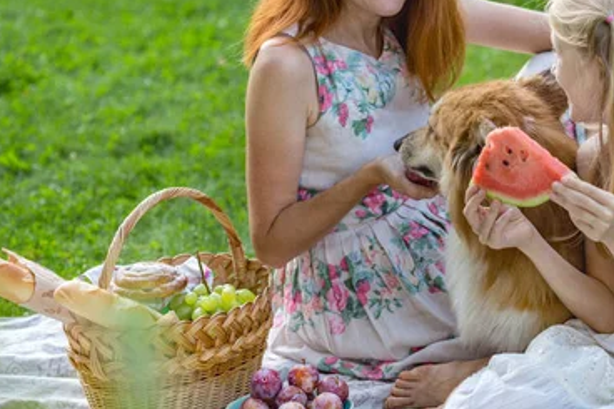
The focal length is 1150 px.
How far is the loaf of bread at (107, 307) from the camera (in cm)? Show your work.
Endpoints: (55, 289), (152, 325)
Physical size ≈ 29.5 cm
Size in the image = √((152 − 55)² + (325 − 289)²) = 103 px
Depth = focal length × physical size / size in the image = 1150 × 29.5 / 103 = 329.4 cm
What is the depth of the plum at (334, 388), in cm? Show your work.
Endpoints: (318, 381), (349, 391)
Physical size ≈ 10.3 cm
Size in the image = √((349 − 318)² + (391 − 381)²) = 33 px
Depth = focal length × physical size / size in the image = 1150 × 10.3 / 33 = 358.9 cm
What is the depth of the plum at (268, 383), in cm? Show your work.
Endpoints: (265, 368), (265, 401)
Physical size ≈ 10.4 cm
Size in the image = 401 − 368 = 33 px
Depth = focal length × physical size / size in the image = 1150 × 10.4 / 33 = 362.4 cm
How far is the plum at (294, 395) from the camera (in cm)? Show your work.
Endpoints: (277, 397), (308, 398)
Physical size ≈ 9.6 cm
Size in the image = √((308 − 277)² + (398 − 397)²) = 31 px
Depth = focal length × physical size / size in the image = 1150 × 9.6 / 31 = 356.1 cm
